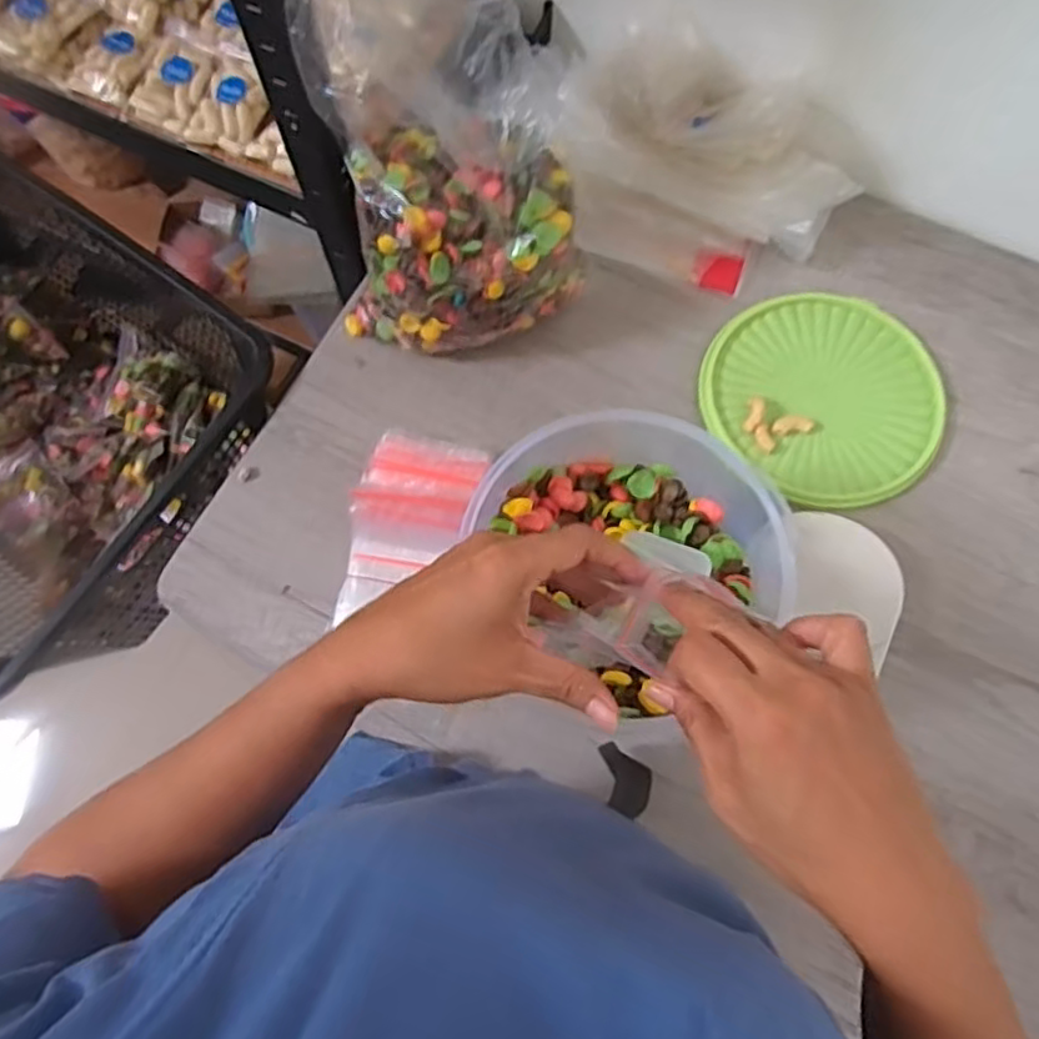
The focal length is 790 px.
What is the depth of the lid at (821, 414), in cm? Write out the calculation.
Endpoints: (696, 400), (949, 400)
Real size ≈ 22.8 cm
Apparent size = 949 - 696 = 253 px
Depth = focal length × real size / apparent size = 790 × 22.8 / 253 = 71.2 cm
